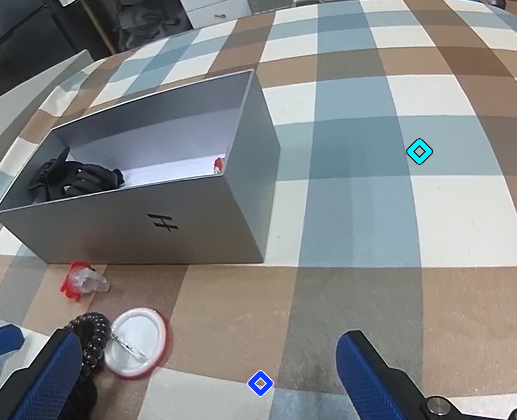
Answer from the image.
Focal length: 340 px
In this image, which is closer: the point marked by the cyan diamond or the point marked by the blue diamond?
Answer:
point marked by the blue diamond
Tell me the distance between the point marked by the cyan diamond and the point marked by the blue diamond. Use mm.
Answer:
166
